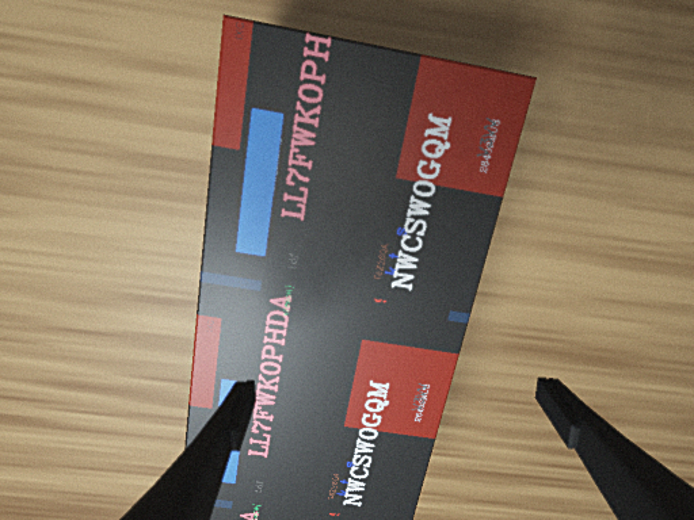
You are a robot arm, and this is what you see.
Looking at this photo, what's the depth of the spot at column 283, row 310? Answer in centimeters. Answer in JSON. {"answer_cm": 13.1}
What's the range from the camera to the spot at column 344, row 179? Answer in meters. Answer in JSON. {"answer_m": 0.120}
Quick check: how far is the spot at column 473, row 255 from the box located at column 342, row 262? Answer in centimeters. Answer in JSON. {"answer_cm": 3.7}
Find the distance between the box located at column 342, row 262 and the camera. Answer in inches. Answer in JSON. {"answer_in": 5.0}
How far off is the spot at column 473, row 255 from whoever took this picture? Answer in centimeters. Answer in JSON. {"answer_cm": 12.7}
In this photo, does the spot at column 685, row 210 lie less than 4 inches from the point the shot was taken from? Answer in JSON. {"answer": false}
